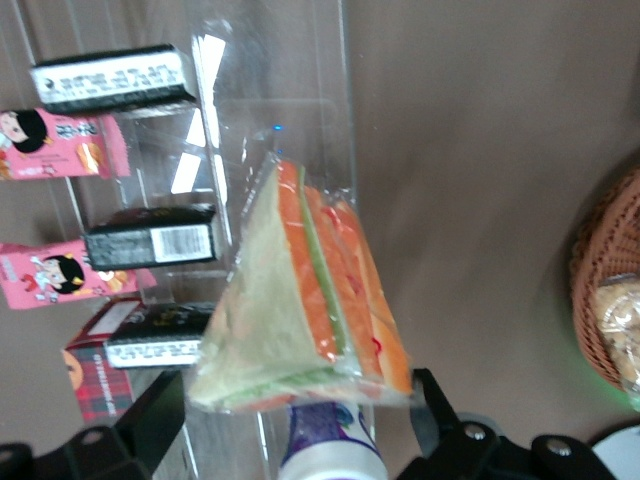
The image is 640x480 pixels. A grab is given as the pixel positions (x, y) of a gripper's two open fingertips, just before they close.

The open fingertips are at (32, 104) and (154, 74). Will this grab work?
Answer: No

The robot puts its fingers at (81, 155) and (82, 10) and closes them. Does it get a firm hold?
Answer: Yes

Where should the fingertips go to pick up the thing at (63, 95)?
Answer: [[125, 36], [147, 131]]

